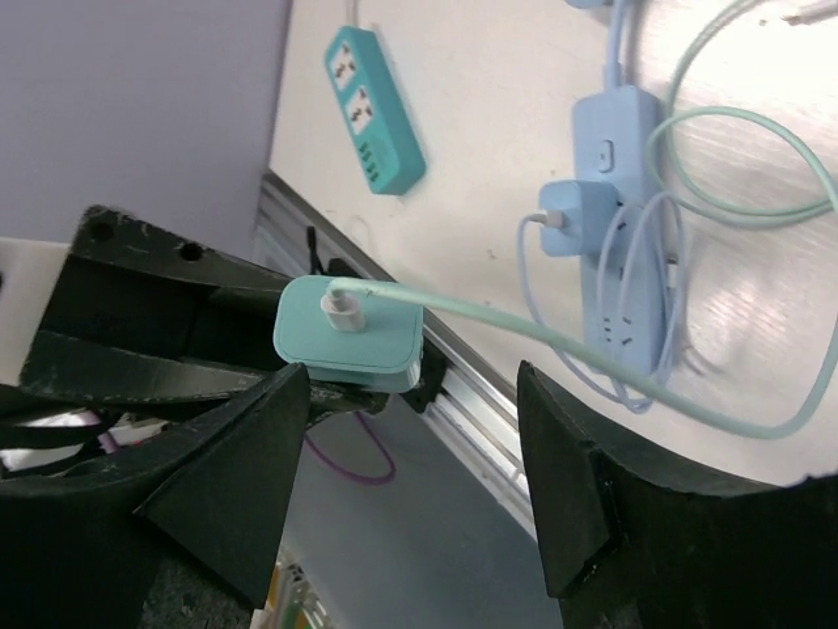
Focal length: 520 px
<question>Relative to the light blue power strip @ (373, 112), does the teal charger plug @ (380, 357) belong to the background or the foreground of the shot?</question>
<answer>the foreground</answer>
<question>If a depth map placed the light blue power strip at the distance where the teal charger plug really is, would the mapped distance for the light blue power strip be too high or too low?</question>
<answer>too low</answer>
